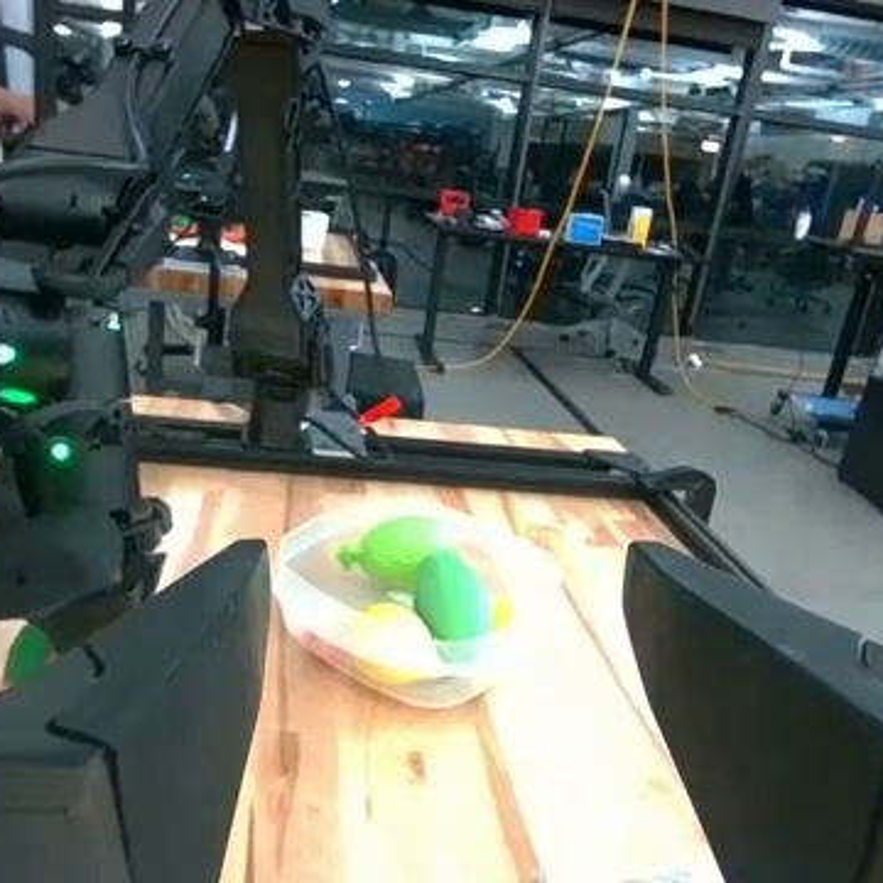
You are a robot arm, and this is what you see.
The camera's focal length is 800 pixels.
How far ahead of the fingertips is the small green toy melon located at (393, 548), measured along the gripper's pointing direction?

Around 37.6 centimetres.

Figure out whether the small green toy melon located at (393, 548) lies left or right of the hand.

Left.

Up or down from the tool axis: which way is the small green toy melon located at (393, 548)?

Down.

